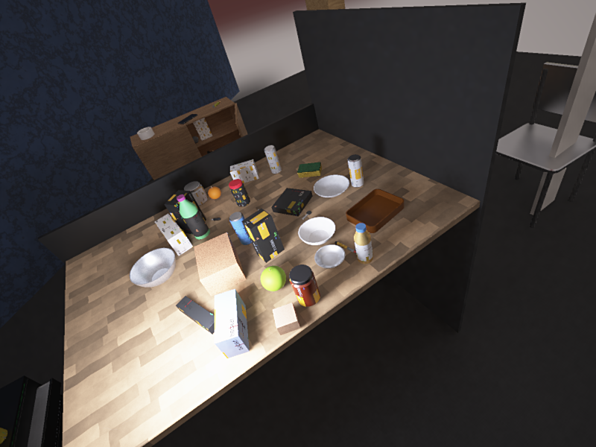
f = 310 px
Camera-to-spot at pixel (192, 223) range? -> I'd estimate 1.26 meters.
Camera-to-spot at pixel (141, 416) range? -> I'd estimate 0.82 meters.
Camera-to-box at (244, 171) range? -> I'd estimate 1.54 meters.
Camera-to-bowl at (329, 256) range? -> I'd estimate 1.08 meters.
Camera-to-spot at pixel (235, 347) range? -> I'd estimate 0.86 meters.
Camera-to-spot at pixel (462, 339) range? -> I'd estimate 1.66 meters.
